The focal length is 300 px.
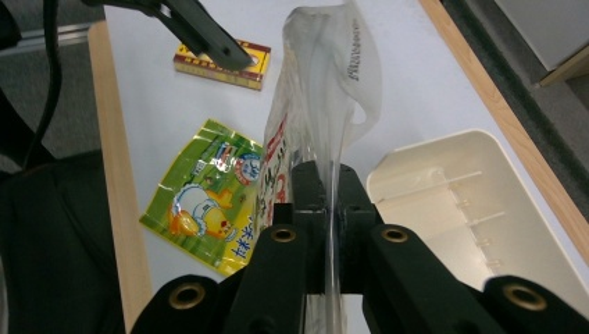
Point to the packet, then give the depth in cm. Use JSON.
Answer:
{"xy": [204, 199], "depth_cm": 32.8}

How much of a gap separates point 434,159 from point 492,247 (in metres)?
0.120

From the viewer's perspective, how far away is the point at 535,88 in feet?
4.219

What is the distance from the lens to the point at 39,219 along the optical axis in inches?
16.11

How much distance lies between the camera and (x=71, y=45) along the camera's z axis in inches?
45.66

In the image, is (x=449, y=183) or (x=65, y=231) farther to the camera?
(x=65, y=231)

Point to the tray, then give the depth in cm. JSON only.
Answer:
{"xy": [471, 202], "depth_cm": 36.0}

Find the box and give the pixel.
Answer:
(241, 77)

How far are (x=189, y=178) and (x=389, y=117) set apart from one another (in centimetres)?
27.8

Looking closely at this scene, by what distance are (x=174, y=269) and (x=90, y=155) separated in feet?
1.040

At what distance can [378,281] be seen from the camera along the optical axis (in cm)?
6.6

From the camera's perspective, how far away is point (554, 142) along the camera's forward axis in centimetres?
118.9

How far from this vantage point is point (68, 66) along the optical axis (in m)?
1.122

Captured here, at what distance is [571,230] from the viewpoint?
405 millimetres

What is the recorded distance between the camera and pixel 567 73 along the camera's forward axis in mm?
1228

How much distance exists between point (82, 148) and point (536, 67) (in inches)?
70.86

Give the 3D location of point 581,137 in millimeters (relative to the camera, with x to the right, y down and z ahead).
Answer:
(1161, -119, 1210)

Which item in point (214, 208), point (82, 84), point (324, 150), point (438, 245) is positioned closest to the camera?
point (324, 150)

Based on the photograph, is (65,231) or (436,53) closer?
(65,231)

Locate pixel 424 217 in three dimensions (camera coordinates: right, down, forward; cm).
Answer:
(16.0, 6.2, 36.8)
